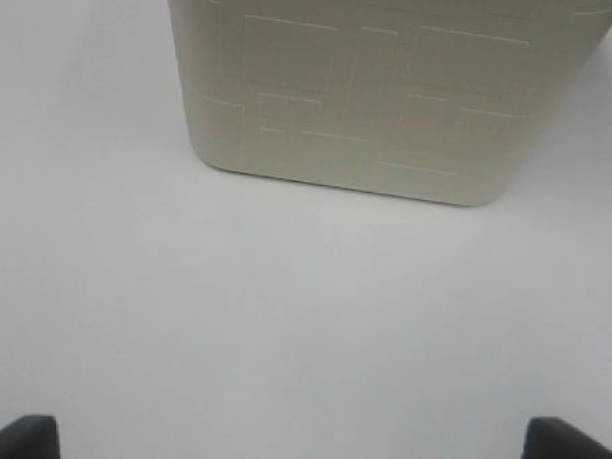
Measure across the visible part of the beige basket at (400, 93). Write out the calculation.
Real span ≈ 21.3 cm
Opposite edges: (182, 94), (563, 94)
Apparent span = 563 - 182 = 381 px
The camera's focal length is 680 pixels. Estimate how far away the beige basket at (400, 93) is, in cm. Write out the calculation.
Distance = focal length × real span / apparent span = 680 × 21.3 / 381 = 38.0 cm
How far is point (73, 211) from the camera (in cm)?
43.5
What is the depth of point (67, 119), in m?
0.48
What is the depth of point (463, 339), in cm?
40.8
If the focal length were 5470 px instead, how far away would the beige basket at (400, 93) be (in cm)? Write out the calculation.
Distance = focal length × real span / apparent span = 5470 × 21.3 / 381 = 305.8 cm
